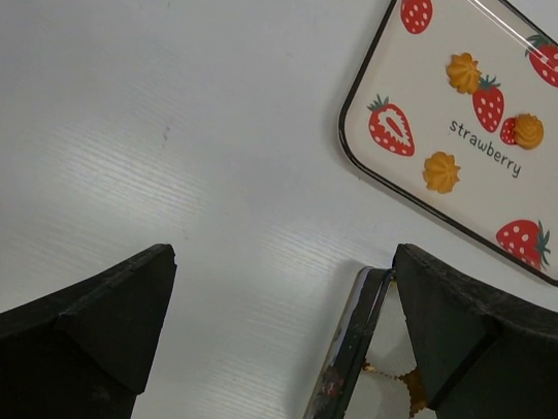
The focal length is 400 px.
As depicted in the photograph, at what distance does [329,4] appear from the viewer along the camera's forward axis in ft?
1.272

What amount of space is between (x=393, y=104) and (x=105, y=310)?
364 millimetres

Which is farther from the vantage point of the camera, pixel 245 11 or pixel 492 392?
pixel 245 11

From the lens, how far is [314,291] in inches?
14.55

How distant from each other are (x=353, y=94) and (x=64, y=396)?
34.4 cm

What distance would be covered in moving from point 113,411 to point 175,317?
236 mm

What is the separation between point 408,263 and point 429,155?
0.308 metres

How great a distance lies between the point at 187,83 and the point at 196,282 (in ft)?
0.552

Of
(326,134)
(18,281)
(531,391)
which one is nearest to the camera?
(531,391)

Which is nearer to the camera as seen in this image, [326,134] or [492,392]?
[492,392]

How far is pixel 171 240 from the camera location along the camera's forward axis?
336 millimetres

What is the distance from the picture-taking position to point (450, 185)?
0.416 meters

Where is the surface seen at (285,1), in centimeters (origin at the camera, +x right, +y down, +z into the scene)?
(0.6, -19.4, 37.5)

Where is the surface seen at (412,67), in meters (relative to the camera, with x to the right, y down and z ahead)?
(0.138, -0.147, 0.410)

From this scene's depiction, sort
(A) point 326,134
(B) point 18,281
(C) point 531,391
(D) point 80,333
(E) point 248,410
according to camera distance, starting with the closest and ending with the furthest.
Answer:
(C) point 531,391, (D) point 80,333, (B) point 18,281, (E) point 248,410, (A) point 326,134

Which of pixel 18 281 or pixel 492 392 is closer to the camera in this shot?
pixel 492 392

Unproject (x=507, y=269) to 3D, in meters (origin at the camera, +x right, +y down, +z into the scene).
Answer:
(0.257, 0.068, 0.437)

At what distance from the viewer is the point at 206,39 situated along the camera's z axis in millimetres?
352

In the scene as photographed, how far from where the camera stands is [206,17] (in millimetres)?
353

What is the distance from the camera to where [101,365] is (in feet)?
0.323

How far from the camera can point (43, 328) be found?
0.255 ft

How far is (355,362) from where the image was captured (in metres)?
0.328

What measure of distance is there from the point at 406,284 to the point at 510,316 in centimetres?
5.8
